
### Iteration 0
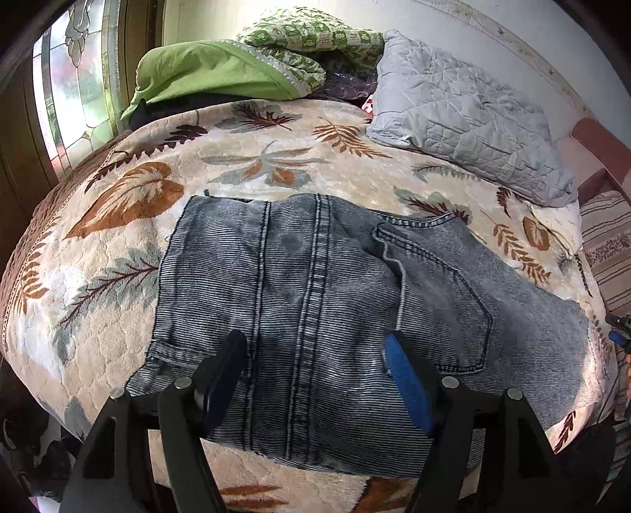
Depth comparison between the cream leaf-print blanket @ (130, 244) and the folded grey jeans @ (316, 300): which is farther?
the cream leaf-print blanket
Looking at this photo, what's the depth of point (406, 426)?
roughly 105 mm
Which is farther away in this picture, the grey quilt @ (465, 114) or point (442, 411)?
the grey quilt @ (465, 114)
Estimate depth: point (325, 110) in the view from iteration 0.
roughly 469 mm

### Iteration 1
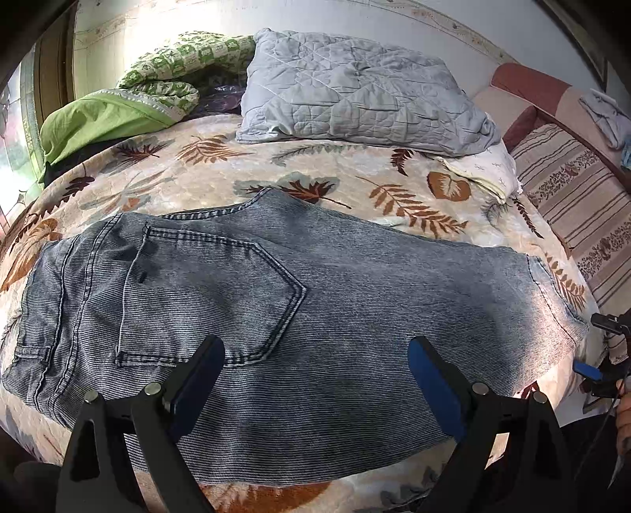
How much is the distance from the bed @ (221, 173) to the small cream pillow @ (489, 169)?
roughly 582 mm
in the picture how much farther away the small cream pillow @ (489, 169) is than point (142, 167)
roughly 98 mm
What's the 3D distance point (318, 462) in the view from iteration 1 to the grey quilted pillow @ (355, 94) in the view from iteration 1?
roughly 561 mm
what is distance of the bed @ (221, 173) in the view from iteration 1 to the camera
roughly 327 mm
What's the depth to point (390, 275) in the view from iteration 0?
roughly 155 mm
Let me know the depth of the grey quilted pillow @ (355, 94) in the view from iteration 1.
roughly 399 mm
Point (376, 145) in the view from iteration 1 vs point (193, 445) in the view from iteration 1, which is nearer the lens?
point (193, 445) in the view from iteration 1
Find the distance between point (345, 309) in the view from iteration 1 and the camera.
roughly 171 mm
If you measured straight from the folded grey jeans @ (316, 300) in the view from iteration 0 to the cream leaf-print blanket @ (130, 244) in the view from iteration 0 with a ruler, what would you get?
roughly 182 mm
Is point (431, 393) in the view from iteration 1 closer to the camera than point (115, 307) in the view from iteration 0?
yep
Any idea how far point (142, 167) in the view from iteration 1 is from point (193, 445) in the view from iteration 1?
roughly 456 mm
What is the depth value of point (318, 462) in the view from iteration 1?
roughly 97 mm
